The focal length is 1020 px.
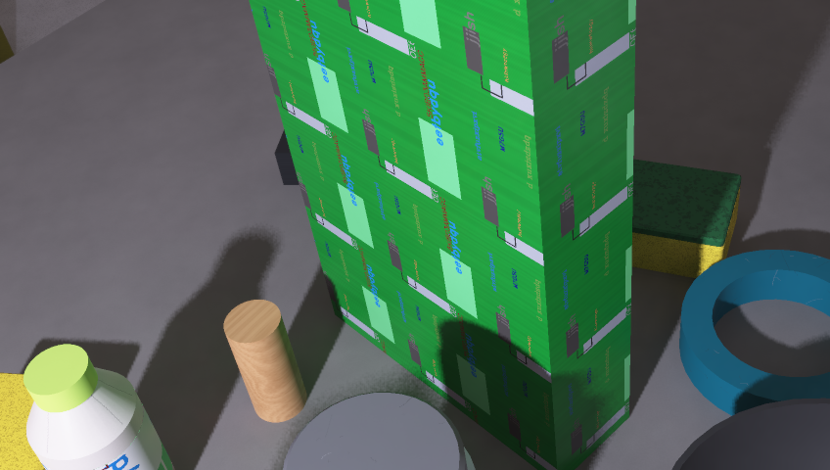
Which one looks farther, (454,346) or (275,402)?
(275,402)

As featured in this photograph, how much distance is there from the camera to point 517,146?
1.233ft

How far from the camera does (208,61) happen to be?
0.855 metres

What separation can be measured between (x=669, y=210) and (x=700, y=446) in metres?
0.182

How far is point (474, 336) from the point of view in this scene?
49.2 centimetres

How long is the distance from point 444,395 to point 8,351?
28.1 cm

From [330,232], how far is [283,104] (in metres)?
0.081

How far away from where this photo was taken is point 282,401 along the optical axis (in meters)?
0.557

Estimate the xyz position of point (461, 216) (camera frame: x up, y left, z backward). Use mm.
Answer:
(8, -20, -436)

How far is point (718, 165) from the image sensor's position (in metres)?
0.674

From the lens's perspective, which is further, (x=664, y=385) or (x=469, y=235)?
(x=664, y=385)

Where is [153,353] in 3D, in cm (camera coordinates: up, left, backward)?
(-7.2, 15.8, -61.8)

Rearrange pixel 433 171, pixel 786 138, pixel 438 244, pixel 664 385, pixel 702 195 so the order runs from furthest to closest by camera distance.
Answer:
pixel 786 138 → pixel 702 195 → pixel 664 385 → pixel 438 244 → pixel 433 171

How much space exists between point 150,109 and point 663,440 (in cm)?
48.9

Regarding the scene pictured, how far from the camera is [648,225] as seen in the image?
59.1 cm

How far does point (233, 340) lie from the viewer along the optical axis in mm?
525

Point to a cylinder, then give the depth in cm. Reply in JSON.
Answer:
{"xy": [265, 359], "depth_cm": 53.2}

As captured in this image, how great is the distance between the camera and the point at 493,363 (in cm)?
49.2
